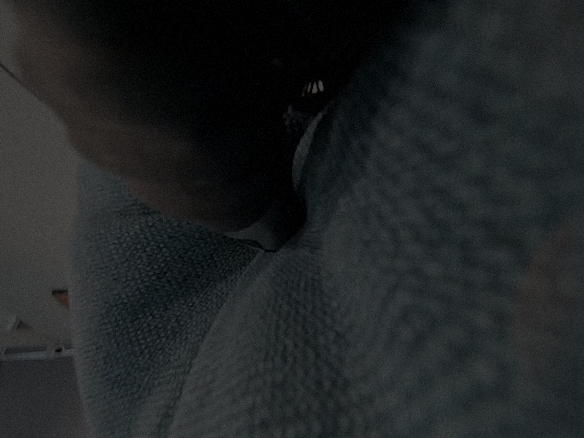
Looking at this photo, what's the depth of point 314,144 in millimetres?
83

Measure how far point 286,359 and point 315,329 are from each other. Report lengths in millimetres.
9

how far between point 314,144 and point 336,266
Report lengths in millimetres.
37

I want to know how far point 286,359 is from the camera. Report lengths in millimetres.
61

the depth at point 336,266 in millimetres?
66

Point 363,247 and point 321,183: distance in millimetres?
23

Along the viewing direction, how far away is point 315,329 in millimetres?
62

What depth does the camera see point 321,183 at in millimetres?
75

